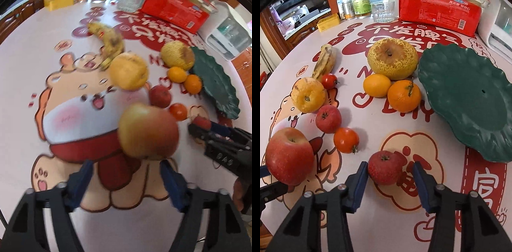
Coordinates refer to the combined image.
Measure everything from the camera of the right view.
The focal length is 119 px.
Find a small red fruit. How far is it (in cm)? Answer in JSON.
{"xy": [385, 167], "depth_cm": 9.9}
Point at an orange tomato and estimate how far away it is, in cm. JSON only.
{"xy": [346, 139], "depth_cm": 11.6}
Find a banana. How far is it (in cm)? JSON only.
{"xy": [325, 61], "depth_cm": 15.7}
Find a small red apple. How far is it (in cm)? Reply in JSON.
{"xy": [328, 121], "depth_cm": 12.0}
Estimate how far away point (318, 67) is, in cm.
15.4
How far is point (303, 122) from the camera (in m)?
0.15
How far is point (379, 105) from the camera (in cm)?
15.3
